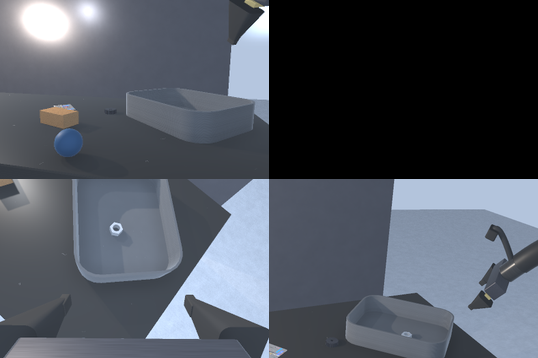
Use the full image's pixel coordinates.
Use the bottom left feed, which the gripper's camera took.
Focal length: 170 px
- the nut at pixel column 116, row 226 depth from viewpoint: 37.6 centimeters
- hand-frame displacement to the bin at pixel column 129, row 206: 0.5 centimeters to the right, 7.4 centimeters up, 29.4 centimeters forward
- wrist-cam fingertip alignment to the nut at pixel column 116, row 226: 2.6 centimeters to the left, 3.2 centimeters up
